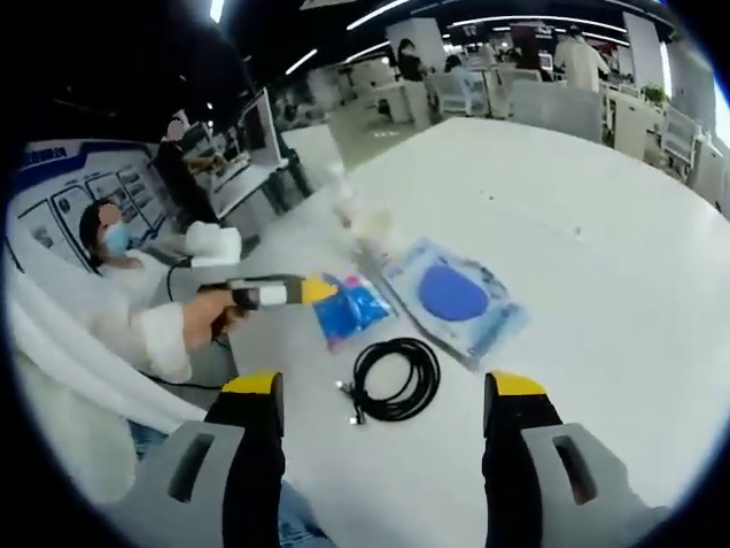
The depth at the tissue pack seen at (351, 306) is 13.7in.
The packet seen at (455, 294) has a depth from the camera of 12.5in.
Relative to the camera, the spot at (335, 157) sits at a depth of 81.4in.
The distance between the lens and the spot at (188, 242) is 9.0in.
The depth at the spot at (541, 194) is 15.8in.
